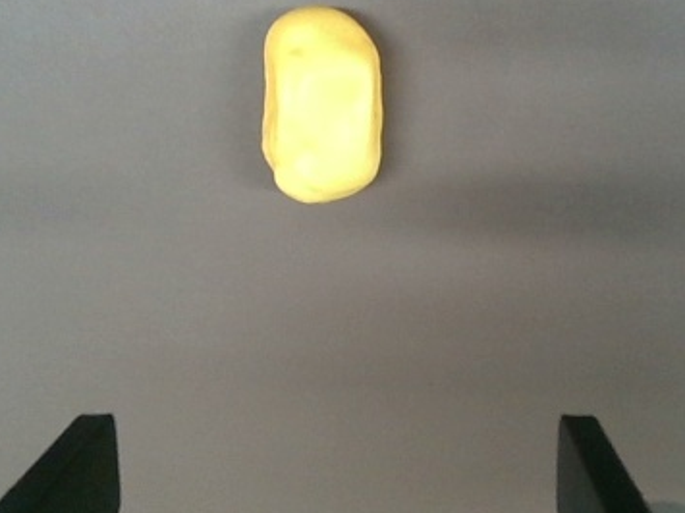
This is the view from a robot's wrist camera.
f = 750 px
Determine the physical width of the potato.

I'd put it at 0.052 m.

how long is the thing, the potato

Looks like 0.088 m.

